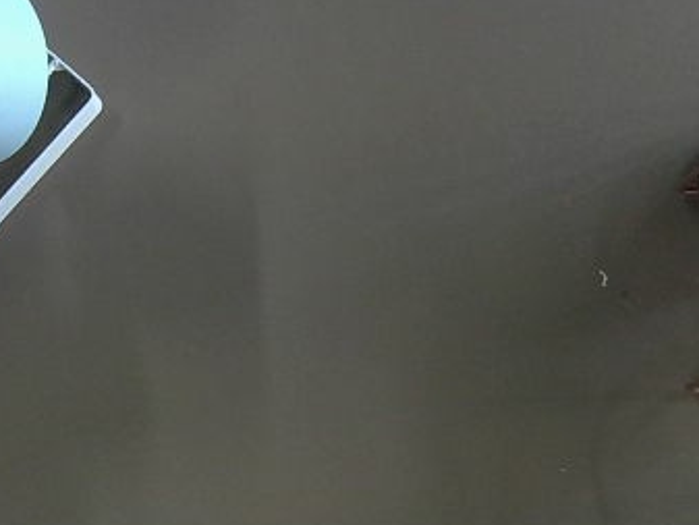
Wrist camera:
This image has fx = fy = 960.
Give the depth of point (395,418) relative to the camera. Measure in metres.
0.431 metres

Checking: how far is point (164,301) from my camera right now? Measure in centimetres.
44.2 centimetres

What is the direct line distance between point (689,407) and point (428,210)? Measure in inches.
5.7 inches

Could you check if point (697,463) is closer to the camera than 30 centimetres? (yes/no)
No

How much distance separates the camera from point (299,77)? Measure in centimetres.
46.3 centimetres

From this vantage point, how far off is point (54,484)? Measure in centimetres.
42.6 centimetres

